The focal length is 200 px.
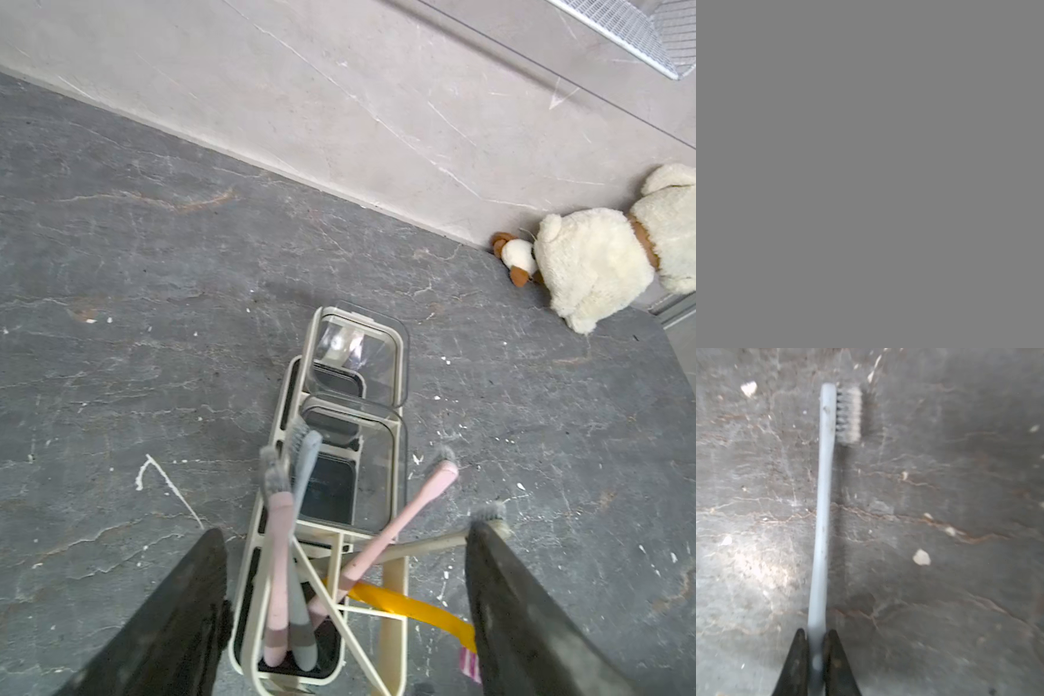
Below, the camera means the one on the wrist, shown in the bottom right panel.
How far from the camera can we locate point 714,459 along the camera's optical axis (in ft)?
0.282

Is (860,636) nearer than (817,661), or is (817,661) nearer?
(817,661)

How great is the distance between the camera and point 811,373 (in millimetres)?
89

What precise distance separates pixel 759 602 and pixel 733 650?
3.1cm

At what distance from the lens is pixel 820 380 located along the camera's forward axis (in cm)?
9.0

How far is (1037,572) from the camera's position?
110 mm

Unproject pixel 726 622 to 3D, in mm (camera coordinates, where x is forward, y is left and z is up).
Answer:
(94, 78, -52)

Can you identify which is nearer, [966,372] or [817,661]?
[817,661]

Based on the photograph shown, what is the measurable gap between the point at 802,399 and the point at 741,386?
0.101 feet

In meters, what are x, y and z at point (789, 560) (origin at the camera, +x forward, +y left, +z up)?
(0.095, 0.041, -0.018)

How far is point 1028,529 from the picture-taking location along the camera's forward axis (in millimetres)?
108

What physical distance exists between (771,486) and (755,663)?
0.091m

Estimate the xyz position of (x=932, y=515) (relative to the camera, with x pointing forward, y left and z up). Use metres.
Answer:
(0.102, -0.027, 0.003)

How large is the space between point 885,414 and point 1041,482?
71mm

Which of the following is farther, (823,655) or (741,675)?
(741,675)

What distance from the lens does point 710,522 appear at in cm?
8.8

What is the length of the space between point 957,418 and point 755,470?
0.095 metres

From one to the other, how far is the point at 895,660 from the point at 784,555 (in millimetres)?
74

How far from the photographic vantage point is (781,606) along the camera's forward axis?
9.7 cm

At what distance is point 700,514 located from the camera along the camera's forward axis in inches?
3.44

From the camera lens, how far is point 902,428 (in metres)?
0.097
